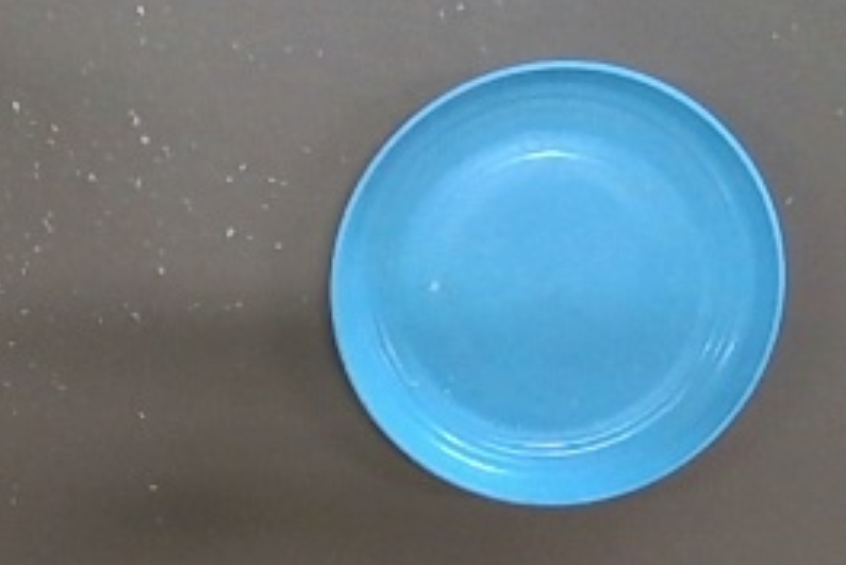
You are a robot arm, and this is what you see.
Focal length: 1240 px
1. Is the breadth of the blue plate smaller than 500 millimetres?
yes
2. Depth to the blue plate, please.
559 millimetres
